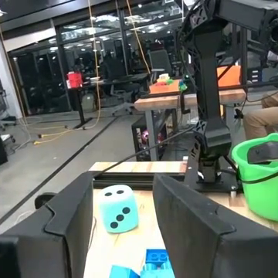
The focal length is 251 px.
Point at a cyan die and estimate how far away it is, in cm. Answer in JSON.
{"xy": [118, 208], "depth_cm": 54.0}
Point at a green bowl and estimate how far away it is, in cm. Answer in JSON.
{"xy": [276, 181], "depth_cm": 45.0}
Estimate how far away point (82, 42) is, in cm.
500.0
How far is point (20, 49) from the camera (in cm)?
536.7
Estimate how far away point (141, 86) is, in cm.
494.4
